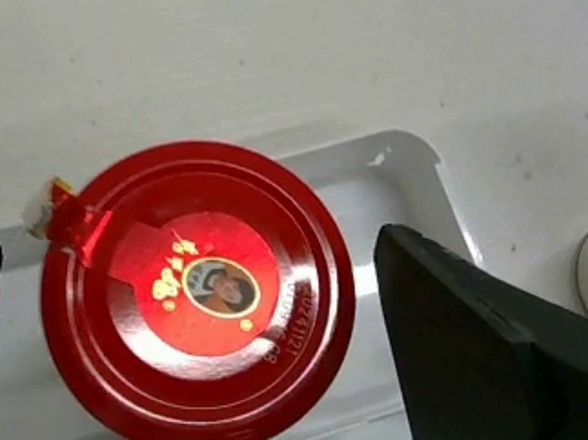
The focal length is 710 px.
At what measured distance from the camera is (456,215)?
0.267 m

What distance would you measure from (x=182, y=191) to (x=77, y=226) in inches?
0.92

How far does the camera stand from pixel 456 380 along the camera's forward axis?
109mm

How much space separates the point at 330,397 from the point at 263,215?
0.473 ft

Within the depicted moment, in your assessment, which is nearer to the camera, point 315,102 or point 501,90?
point 315,102

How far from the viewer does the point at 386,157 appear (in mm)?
290

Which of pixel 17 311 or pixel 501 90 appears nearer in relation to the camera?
pixel 17 311

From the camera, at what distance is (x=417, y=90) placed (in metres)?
0.331

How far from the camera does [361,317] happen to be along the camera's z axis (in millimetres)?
292

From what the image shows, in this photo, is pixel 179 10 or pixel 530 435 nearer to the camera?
pixel 530 435

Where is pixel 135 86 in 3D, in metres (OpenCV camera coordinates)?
(-0.070, -0.059, 0.303)

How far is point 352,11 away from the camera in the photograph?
337 mm

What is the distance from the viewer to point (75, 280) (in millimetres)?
141

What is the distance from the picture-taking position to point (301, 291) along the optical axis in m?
0.150

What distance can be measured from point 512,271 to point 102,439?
18.0 cm

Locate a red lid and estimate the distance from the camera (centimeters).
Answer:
(199,295), 14.5 centimeters

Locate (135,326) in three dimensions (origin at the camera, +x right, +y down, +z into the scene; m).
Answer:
(-0.032, 0.021, 0.141)

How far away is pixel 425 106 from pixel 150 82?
12.5cm
